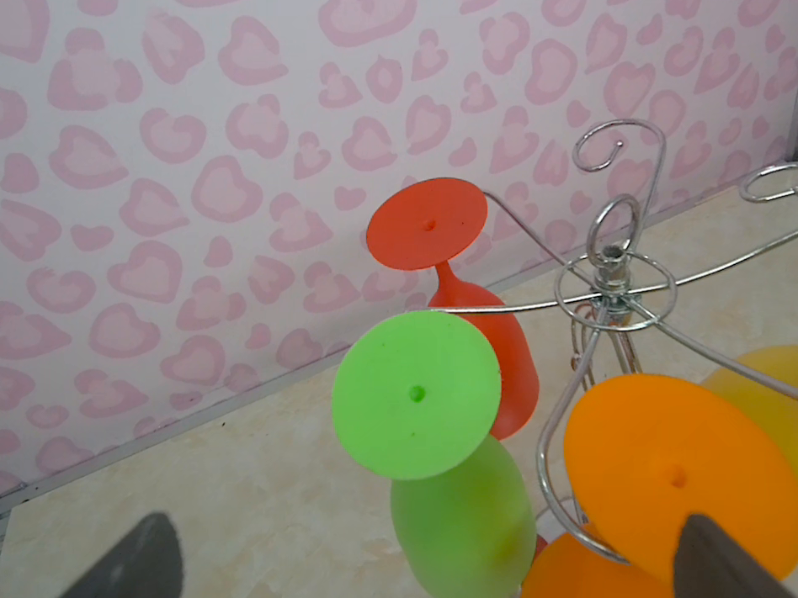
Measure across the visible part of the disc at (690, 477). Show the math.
Physical size ≈ 7.4 cm
Edge pixels: (572, 484), (793, 471)
Size in pixels = √((793 − 572)² + (484 − 471)²) = 221 px
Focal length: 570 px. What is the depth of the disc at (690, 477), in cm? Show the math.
Depth = focal length × physical size / size in pixels = 570 × 7.4 / 221 = 19.1 cm
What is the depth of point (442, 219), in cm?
34.3
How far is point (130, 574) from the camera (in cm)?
8.1
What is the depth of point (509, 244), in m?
0.767
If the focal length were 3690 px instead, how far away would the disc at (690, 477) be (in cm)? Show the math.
Depth = focal length × physical size / size in pixels = 3690 × 7.4 / 221 = 123.6 cm
